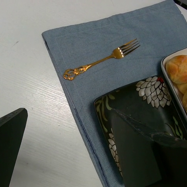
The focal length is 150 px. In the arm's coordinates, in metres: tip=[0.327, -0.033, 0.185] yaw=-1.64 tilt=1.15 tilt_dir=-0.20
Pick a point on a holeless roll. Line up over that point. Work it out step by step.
Holeless roll: pixel (182, 68)
Where the gripper would land: (48, 122)
Gap right in the image ≈ 0.290 m
Gap up in the image ≈ 0.122 m
Image right, in the arm's axes = (cos(yaw), sin(yaw)) = (cos(-1.64), sin(-1.64)) = (-0.069, -0.998)
Image up, in the arm's axes = (-sin(yaw), cos(yaw)) = (0.998, -0.069)
Move = gap right × image right + gap up × image up = 0.290 × (-0.069, -0.998) + 0.122 × (0.998, -0.069) = (0.102, -0.298) m
Target = tip + move = (0.327, -0.033) + (0.102, -0.298) = (0.429, -0.331) m
Distance to move = √(0.102² + (-0.298)²) = 0.315 m
Lined up before the move (within 0.02 m)? 0.315 ≥ 0.02, so no
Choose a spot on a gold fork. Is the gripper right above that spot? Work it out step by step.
Gold fork: pixel (117, 53)
Where the gripper would land: (48, 122)
Gap right in the image ≈ 0.161 m
Gap up in the image ≈ 0.170 m
Image right, in the arm's axes = (cos(yaw), sin(yaw)) = (cos(-1.64), sin(-1.64)) = (-0.069, -0.998)
Image up, in the arm's axes = (-sin(yaw), cos(yaw)) = (0.998, -0.069)
Move = gap right × image right + gap up × image up = 0.161 × (-0.069, -0.998) + 0.170 × (0.998, -0.069) = (0.159, -0.172) m
Target = tip + move = (0.327, -0.033) + (0.159, -0.172) = (0.486, -0.205) m
Distance to move = √(0.159² + (-0.172)²) = 0.234 m
Lined up (within 0.02 m)? 0.234 ≥ 0.02, so no
